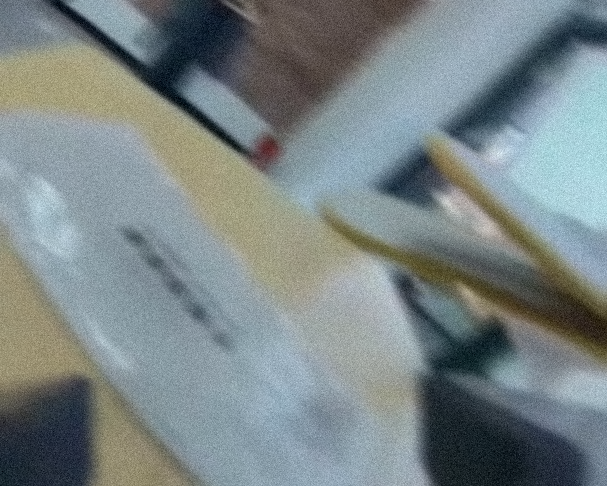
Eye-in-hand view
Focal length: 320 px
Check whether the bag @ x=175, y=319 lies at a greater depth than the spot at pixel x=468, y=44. no
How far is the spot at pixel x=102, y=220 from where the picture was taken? about 19.2 centimeters
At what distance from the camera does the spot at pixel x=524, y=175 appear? about 118.3 centimeters
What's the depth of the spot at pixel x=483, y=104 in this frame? about 130.9 centimeters
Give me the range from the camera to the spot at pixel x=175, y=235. about 24.1 centimeters
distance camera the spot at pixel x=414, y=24 about 188.4 centimeters
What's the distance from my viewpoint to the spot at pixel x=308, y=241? about 43.9 centimeters
